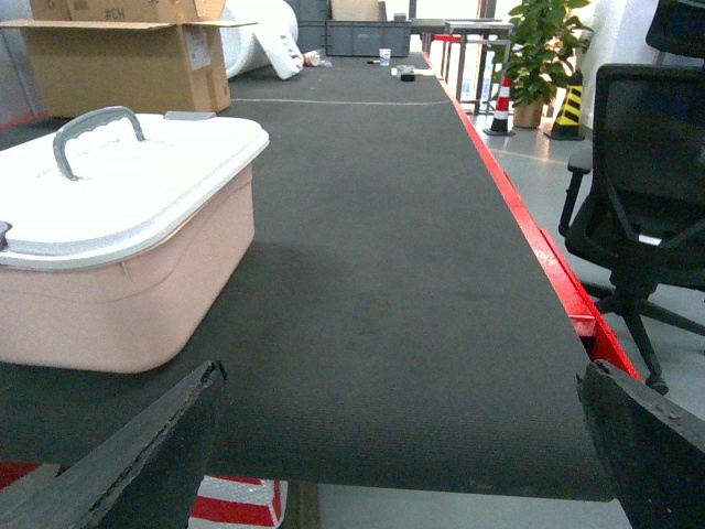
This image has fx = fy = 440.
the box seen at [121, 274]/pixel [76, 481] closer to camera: Pixel [76, 481]
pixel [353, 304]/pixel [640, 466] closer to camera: Pixel [640, 466]
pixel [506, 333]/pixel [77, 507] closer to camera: Pixel [77, 507]
